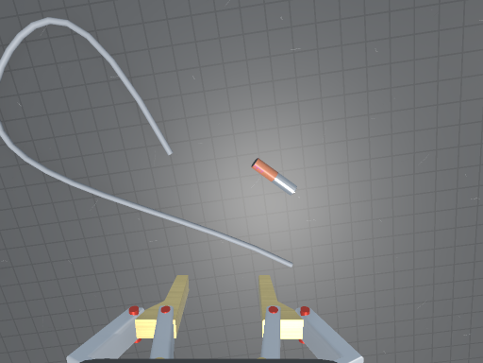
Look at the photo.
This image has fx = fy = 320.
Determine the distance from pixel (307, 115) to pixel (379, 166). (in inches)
Going straight from pixel (307, 115) to pixel (379, 166) covers 3 in.

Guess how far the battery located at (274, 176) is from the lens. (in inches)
Relative to the camera, the battery located at (274, 176) sits at a depth of 11 in.

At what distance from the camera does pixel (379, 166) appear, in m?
From the lens, pixel (379, 166) is about 0.29 m away.

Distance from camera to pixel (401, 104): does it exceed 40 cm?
no

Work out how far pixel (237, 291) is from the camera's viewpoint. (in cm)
The range from the camera to pixel (237, 291) is 32 cm.

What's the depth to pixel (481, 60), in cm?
Along the camera's viewing axis, pixel (481, 60) is 26 cm out.

